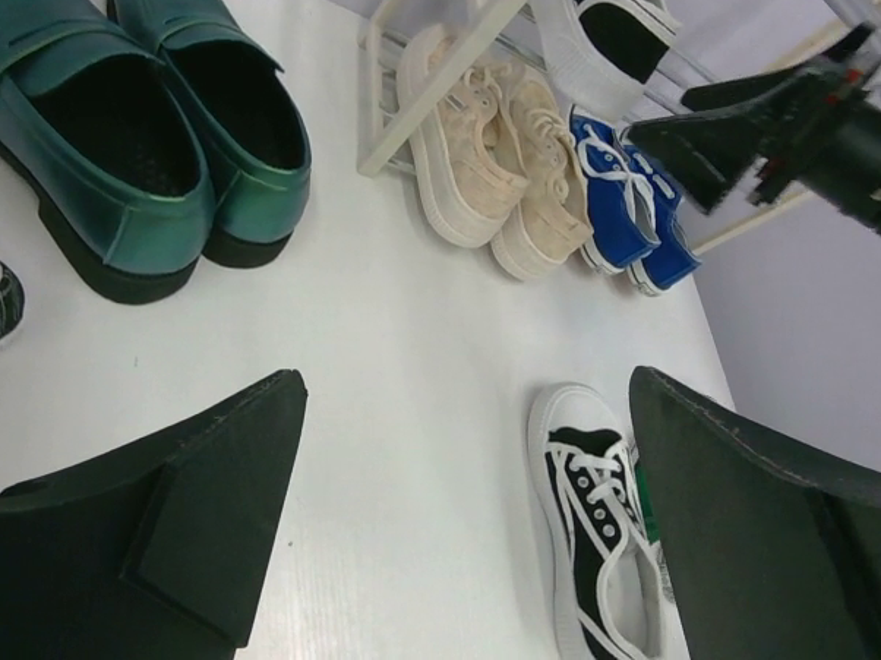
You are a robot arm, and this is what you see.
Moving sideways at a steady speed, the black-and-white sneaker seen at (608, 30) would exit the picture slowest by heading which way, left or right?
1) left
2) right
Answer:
1
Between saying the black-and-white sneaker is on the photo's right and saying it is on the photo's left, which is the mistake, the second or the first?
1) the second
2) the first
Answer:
1
